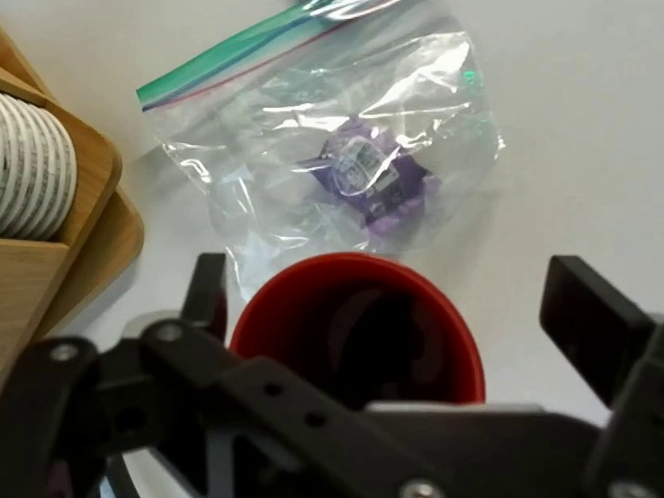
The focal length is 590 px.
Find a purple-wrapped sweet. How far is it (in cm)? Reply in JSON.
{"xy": [365, 169], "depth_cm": 29.6}
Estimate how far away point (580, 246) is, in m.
0.281
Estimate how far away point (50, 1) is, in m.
0.393
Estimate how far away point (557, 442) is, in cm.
8.9
